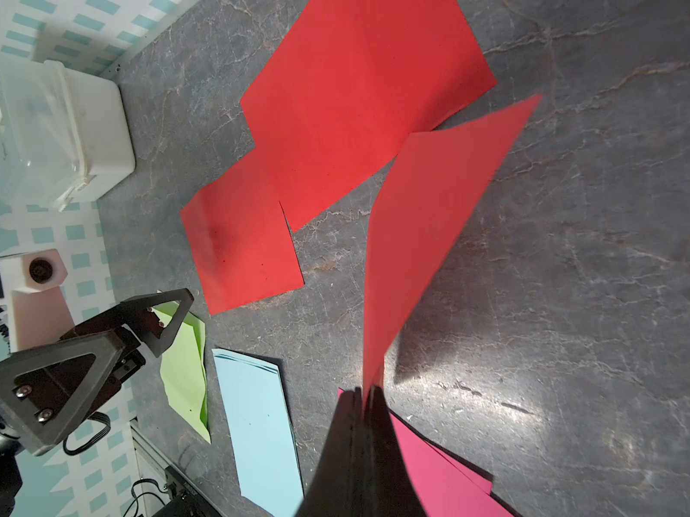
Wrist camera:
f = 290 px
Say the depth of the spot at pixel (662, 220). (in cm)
Maybe 14.2 cm.
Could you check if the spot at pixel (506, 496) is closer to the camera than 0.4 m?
yes
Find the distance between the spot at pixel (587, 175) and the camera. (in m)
0.156 m.
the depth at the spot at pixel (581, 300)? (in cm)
Somewhere near 16.8 cm.
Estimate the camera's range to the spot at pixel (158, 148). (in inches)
Approximately 17.5 in.
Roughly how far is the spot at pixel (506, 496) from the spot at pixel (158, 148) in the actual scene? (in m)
They're about 0.562 m apart.
